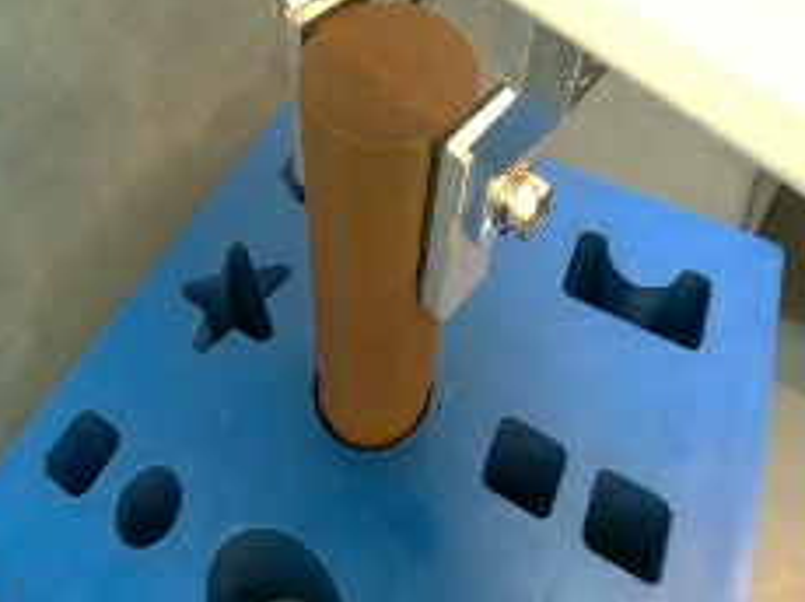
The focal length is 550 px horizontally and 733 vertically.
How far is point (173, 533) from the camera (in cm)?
17.7
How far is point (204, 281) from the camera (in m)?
0.234
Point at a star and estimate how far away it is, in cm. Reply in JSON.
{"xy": [236, 299], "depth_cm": 24.9}
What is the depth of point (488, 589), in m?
0.161
